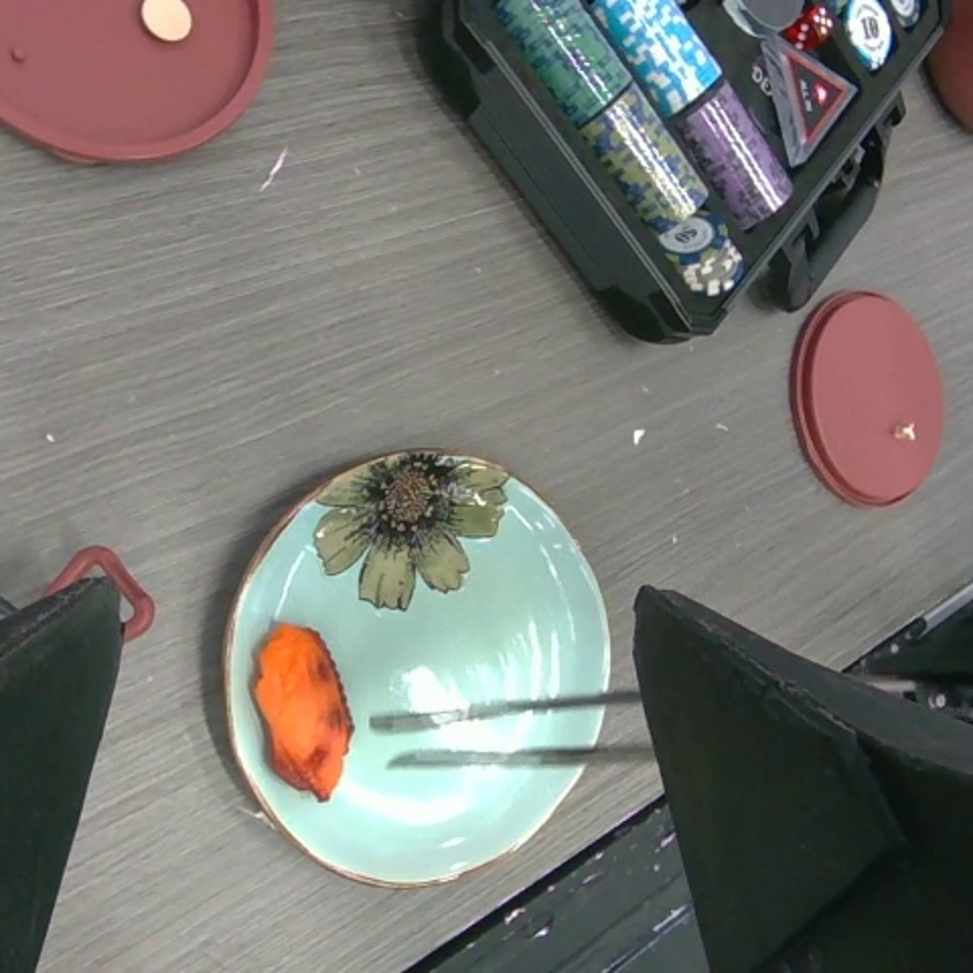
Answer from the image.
Prompt: Are the fingertips left or right of the pale green flowered plate near [444, 596] from this viewpoint?
A. left
B. right
Response: A

Prompt: Which horizontal direction does the pale green flowered plate near [444, 596] take toward the red inner lid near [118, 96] in this image, right or left?
A. left
B. right
Response: A

Prompt: To reach the pale green flowered plate near [444, 596] in this image, which way should the red inner lid go vertically?
A. down
B. up
Response: A

Prompt: Does 20cm of forward motion overshoot the red inner lid, in terms of where the gripper's fingertips end up?
A. Yes
B. No
Response: B

Prompt: Does a forward move of 9cm leave the gripper's fingertips short of the pale green flowered plate near [444, 596]?
A. No
B. Yes
Response: B

